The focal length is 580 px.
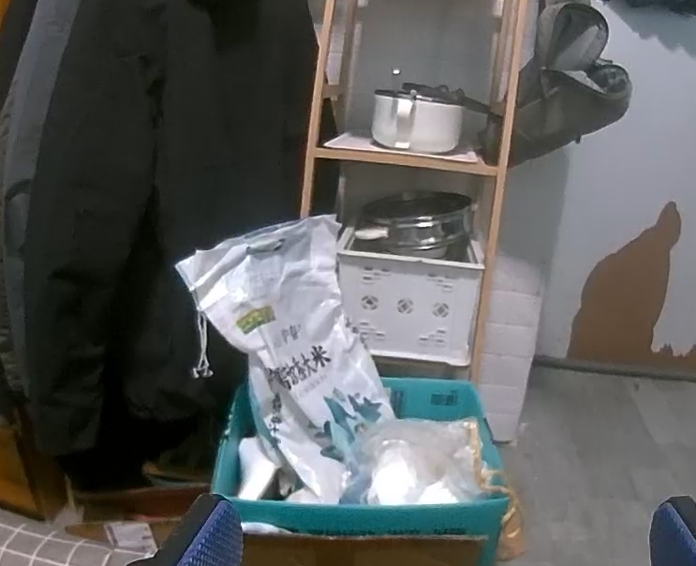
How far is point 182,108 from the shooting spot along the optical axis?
2.347ft

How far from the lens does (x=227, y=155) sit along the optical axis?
0.770 m

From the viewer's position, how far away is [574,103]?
826mm

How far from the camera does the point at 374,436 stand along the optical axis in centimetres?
68.4

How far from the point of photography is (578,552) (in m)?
0.987

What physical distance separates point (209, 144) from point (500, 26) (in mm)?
645

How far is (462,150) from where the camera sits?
3.162ft

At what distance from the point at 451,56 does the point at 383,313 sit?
548mm

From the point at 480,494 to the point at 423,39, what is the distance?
0.851m

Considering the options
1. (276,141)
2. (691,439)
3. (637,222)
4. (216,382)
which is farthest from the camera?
(637,222)

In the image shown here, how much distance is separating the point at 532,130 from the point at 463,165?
146mm

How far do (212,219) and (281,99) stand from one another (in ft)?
0.888

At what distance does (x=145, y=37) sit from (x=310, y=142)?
11.98 inches

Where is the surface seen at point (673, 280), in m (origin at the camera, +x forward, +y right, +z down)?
(1.626, 1.024, -0.028)

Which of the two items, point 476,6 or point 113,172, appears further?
point 476,6

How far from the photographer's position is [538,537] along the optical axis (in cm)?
103.5

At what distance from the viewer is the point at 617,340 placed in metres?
1.718

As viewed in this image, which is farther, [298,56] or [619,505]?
[619,505]

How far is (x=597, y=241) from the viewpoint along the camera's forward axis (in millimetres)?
1628

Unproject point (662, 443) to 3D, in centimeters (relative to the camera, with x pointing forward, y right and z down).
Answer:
(135.1, 84.5, 42.6)

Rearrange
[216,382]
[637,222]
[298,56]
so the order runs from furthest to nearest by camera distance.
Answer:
[637,222], [298,56], [216,382]

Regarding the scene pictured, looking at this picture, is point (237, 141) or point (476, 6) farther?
point (476, 6)

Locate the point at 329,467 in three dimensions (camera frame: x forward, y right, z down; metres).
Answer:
(0.698, -0.027, 0.228)
